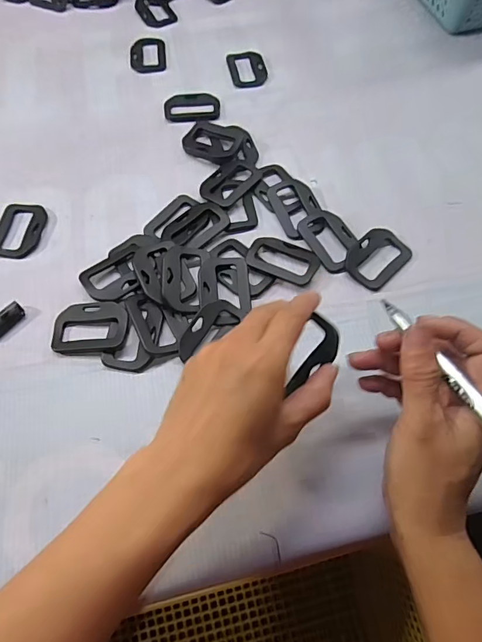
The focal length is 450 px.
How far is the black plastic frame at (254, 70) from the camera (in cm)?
52.3
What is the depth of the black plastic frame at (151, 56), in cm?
54.1
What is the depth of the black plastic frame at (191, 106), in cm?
49.4
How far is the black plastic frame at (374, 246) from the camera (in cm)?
39.2
